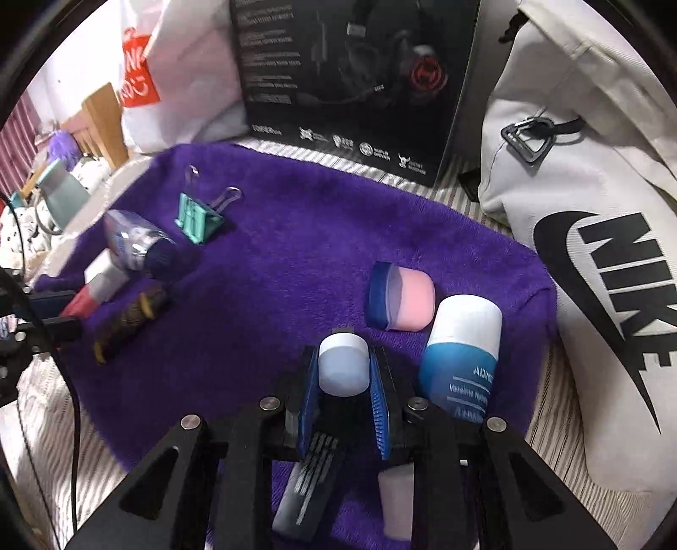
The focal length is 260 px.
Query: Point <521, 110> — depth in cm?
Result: 11.5
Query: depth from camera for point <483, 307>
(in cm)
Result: 10.8
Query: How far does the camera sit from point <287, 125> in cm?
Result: 21.7
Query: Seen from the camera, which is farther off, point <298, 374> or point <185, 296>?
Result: point <185, 296>
